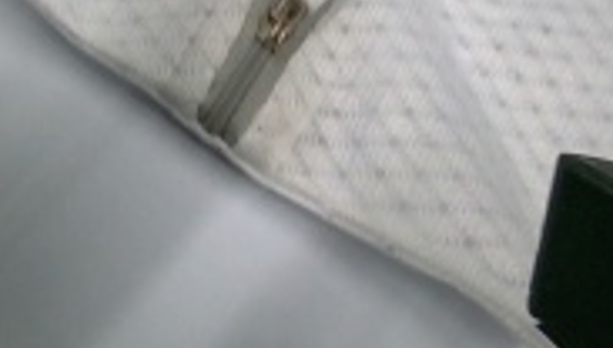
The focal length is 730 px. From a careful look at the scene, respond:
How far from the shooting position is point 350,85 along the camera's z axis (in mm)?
159

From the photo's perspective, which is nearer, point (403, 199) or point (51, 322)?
point (51, 322)

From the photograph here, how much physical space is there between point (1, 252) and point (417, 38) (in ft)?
0.33

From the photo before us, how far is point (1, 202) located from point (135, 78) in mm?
38

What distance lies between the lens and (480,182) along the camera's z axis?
0.16 metres

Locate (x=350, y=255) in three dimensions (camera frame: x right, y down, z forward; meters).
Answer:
(0.008, 0.016, 0.149)

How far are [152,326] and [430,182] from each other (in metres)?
0.06

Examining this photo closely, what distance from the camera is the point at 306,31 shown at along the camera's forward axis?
0.16m

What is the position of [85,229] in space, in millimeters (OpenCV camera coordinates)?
(-43, 11, 137)

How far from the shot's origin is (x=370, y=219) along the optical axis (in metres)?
0.15

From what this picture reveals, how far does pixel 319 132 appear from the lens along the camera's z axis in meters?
0.15

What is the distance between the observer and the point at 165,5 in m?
0.15

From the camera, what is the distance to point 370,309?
14.6cm

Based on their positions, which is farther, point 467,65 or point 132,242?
point 467,65

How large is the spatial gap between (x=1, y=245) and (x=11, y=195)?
0.01 meters

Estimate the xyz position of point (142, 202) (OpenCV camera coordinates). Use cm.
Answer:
(-3.3, 0.6, 14.2)

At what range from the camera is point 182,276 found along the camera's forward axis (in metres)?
0.14

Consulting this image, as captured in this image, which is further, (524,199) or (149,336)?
(524,199)

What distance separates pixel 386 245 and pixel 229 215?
0.104 ft

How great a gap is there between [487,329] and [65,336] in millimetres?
82

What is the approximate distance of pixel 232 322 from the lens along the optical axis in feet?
0.46
